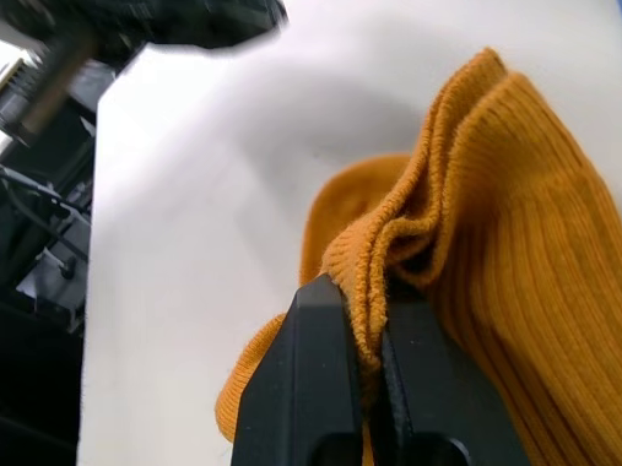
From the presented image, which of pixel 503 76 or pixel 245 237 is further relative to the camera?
pixel 245 237

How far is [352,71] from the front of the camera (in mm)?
241

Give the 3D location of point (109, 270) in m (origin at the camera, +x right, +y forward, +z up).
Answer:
(-0.129, 0.306, -0.024)

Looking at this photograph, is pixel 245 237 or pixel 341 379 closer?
pixel 341 379

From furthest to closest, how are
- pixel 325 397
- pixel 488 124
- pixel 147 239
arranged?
pixel 147 239
pixel 488 124
pixel 325 397

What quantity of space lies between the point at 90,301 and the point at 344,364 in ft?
0.909

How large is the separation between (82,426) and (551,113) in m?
0.239

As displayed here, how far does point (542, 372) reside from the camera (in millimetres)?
79

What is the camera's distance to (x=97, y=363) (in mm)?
251

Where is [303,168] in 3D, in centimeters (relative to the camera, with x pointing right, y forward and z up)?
(-0.4, 22.5, 3.0)

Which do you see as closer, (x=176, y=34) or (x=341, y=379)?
(x=341, y=379)

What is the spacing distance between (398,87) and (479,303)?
142mm

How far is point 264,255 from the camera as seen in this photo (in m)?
0.208

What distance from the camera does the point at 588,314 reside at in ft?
0.256

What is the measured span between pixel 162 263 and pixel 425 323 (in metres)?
0.218

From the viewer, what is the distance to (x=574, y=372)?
76 millimetres

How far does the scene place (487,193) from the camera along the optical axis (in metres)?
0.088

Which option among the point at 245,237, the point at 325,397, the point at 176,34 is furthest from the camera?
the point at 245,237

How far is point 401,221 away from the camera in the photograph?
0.268ft

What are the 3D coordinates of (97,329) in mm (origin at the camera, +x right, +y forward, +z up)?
(-122, 272, -55)

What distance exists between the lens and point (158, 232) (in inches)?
11.40

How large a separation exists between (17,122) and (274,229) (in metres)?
0.105

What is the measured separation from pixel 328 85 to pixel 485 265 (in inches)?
7.20
